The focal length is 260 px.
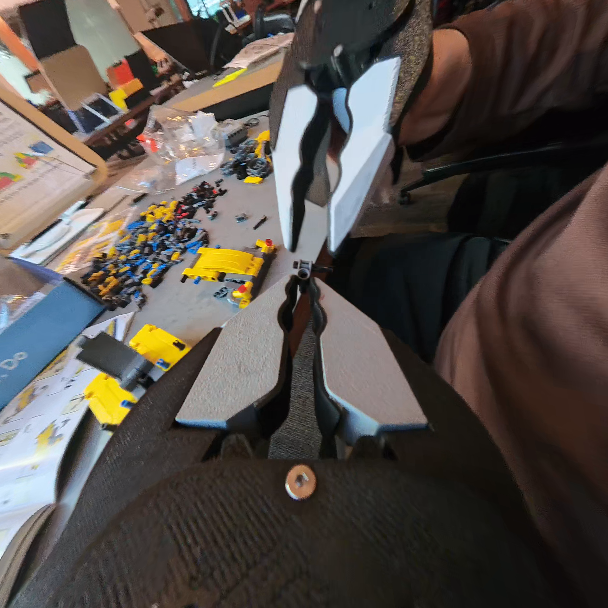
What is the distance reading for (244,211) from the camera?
1.220ft

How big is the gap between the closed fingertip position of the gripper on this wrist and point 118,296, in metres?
0.305

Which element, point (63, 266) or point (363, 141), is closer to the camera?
point (363, 141)

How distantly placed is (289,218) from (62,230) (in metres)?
0.721

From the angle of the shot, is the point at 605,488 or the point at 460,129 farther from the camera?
the point at 460,129

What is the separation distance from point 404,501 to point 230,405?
4.5cm

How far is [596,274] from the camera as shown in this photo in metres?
0.111

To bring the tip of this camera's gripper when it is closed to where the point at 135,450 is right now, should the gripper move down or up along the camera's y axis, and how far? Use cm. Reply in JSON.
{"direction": "down", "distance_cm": 4.9}

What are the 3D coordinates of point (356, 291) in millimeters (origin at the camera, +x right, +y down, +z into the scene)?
(66, -16, 322)

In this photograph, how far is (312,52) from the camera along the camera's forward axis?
151 mm

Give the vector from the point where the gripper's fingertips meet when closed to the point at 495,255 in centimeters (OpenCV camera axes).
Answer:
(21.2, -3.9, 13.0)

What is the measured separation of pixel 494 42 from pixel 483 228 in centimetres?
56.7

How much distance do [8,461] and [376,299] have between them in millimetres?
369

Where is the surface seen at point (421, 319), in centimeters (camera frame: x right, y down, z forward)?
(12.8, 1.7, 27.8)

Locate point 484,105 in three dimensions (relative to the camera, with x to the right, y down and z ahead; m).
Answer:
(0.152, -0.168, 0.215)

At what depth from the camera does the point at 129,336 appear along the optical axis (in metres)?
0.279

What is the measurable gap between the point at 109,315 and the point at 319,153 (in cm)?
31.7

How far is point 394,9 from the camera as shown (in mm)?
128

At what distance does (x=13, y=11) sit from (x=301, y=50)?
324.51 inches

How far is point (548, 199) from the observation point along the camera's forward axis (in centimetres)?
59.9

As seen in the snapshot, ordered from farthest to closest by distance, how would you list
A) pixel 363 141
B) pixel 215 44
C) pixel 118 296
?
pixel 215 44 > pixel 118 296 > pixel 363 141

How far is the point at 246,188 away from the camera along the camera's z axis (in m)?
0.418

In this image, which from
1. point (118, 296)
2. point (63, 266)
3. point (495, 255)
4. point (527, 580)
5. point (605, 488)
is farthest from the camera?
point (63, 266)

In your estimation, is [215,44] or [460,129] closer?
[460,129]

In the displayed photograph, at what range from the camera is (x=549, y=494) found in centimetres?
10.6

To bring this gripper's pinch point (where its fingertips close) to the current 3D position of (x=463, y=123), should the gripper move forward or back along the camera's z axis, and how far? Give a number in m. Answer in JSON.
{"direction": "forward", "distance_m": 0.072}

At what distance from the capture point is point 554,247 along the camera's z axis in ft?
0.453
